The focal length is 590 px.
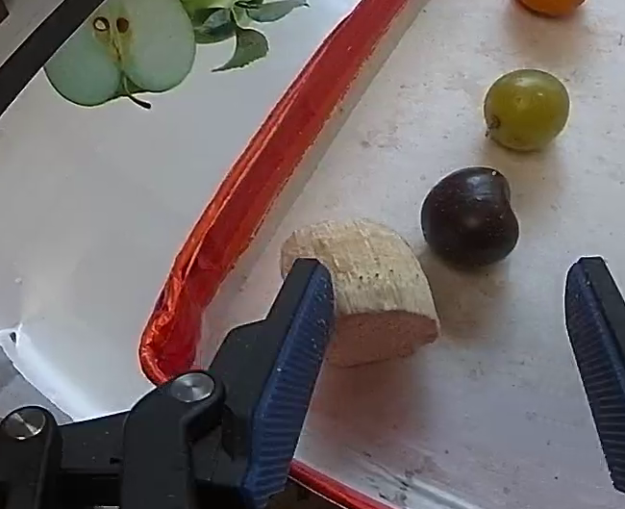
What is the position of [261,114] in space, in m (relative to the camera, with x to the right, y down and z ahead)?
(-0.018, -0.046, 0.195)

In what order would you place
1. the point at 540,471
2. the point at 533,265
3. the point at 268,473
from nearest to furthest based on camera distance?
the point at 268,473
the point at 540,471
the point at 533,265

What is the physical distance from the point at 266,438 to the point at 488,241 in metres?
0.093

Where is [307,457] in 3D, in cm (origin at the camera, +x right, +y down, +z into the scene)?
(-0.3, 5.5, 15.4)

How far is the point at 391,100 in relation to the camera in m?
0.194

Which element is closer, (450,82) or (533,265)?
(533,265)

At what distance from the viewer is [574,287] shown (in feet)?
0.360

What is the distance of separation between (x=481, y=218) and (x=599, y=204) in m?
0.052

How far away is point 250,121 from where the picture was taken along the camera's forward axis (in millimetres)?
195

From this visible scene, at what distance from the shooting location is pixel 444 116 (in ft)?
0.625

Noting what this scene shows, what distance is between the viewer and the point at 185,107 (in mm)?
196

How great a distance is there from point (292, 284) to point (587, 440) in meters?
0.097

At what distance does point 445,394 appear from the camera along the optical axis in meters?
0.157

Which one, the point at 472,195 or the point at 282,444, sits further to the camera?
the point at 472,195

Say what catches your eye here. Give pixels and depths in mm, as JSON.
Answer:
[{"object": "banana chunk", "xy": [372, 292], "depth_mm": 136}, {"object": "red-rimmed tray", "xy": [323, 104], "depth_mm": 175}, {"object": "dark plum", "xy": [468, 216], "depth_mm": 153}, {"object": "green fruit", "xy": [526, 109], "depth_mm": 166}]

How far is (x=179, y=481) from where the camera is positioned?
0.232ft

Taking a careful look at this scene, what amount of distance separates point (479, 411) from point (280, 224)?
0.079m

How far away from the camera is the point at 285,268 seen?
0.491 feet
